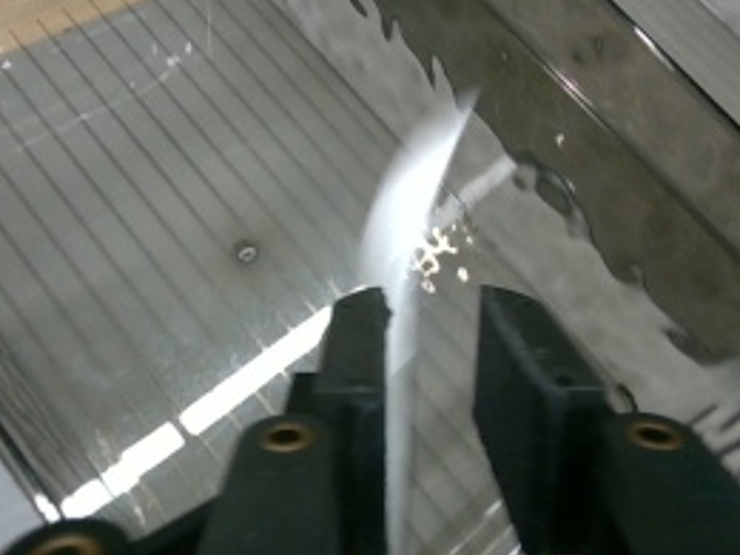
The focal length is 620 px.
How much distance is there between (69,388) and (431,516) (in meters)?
0.11

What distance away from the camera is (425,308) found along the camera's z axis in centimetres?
21.2

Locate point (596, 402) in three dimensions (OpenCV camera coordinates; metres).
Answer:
(0.027, 0.015, 0.073)

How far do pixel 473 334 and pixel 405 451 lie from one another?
47 mm

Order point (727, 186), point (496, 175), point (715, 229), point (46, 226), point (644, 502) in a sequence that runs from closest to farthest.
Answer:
point (644, 502) → point (715, 229) → point (727, 186) → point (46, 226) → point (496, 175)

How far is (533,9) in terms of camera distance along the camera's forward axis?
196 mm

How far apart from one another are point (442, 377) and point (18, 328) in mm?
130

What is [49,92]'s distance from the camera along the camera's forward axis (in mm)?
216

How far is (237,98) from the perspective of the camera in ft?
0.75

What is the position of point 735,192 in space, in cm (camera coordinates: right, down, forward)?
(10.5, -2.4, 17.5)

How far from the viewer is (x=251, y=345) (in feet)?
0.64

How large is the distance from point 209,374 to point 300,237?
0.182 ft

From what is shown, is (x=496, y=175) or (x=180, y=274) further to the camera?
(x=496, y=175)

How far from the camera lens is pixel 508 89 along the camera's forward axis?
183mm

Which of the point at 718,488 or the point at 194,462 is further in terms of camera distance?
the point at 194,462

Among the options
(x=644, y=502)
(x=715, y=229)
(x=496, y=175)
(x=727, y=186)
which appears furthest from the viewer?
(x=496, y=175)

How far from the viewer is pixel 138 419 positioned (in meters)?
0.18

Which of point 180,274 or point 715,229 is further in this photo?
point 180,274

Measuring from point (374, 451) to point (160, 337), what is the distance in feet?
0.45

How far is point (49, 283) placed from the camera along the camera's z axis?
19.0 centimetres

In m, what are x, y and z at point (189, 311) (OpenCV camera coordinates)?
(-0.057, 0.011, 0.195)

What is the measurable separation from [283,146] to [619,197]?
0.12 metres

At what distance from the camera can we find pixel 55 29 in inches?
8.89
